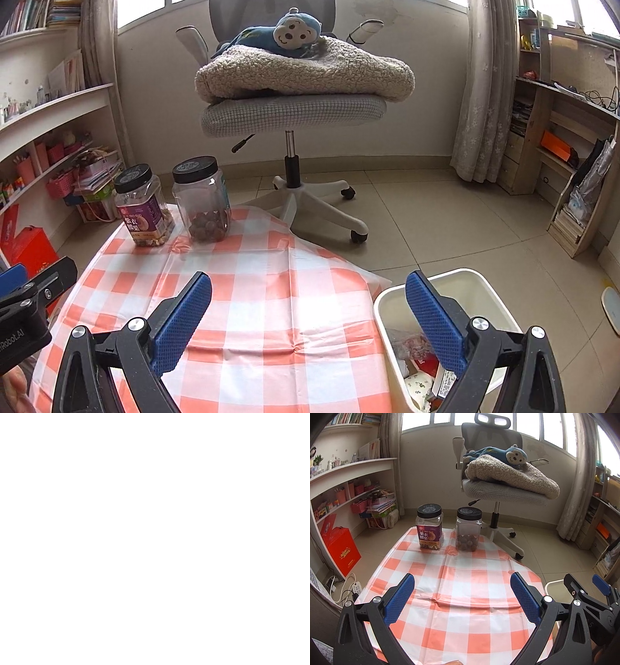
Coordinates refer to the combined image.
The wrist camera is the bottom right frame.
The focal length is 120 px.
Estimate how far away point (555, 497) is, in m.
0.509
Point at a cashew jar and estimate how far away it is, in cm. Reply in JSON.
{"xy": [429, 527], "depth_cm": 42.2}
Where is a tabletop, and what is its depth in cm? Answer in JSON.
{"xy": [457, 618], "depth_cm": 26.8}
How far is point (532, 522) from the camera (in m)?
1.291
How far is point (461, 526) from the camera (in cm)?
43.0
